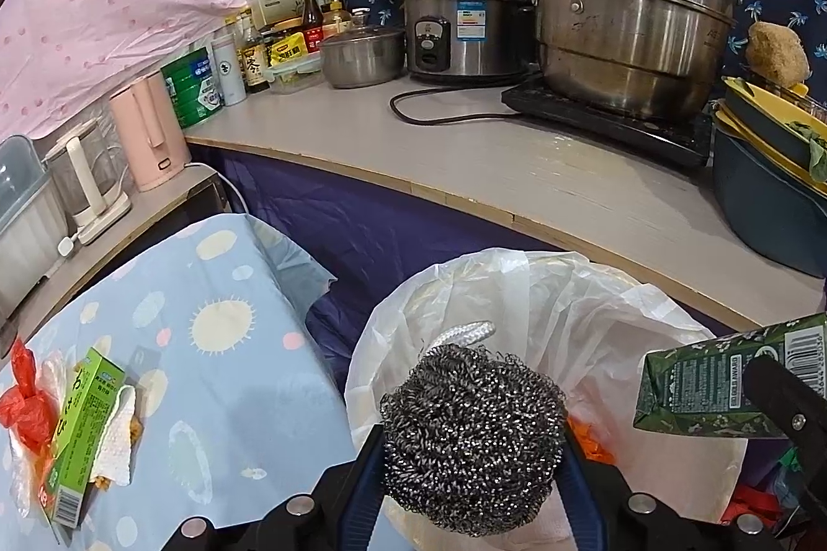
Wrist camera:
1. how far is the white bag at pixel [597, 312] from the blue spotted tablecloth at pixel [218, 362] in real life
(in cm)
It's about 30.8 cm.
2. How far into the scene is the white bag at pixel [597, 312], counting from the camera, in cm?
Somewhere near 29.4 cm.
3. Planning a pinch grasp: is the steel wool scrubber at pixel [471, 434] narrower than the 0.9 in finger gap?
no
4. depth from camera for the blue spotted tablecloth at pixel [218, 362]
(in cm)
Estimated at 25.8 cm.
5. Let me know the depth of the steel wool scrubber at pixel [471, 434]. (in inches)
Maybe 3.8 in.
